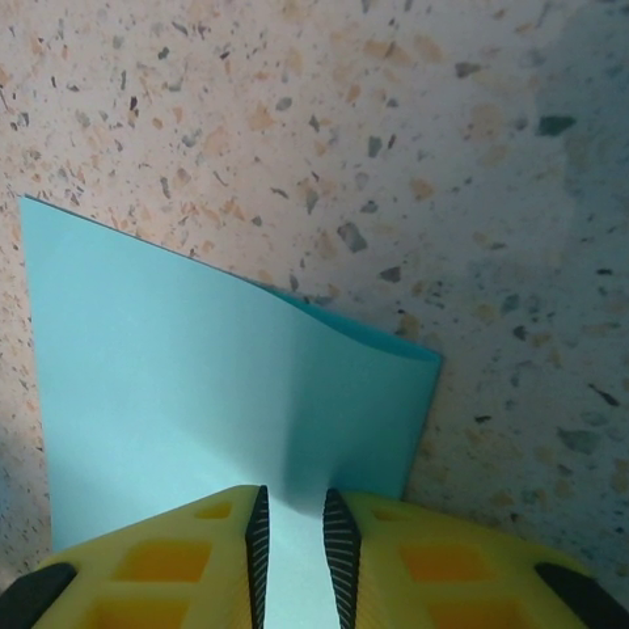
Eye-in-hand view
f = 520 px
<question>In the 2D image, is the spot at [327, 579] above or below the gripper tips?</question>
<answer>In the 2D image, the spot at [327, 579] is below the gripper tips.</answer>
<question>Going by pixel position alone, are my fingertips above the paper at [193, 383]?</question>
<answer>No.</answer>
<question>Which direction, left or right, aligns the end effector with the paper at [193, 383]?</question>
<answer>Confirmed: left.</answer>
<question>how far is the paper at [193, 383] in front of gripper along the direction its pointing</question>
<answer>Estimated 1.7 cm.</answer>
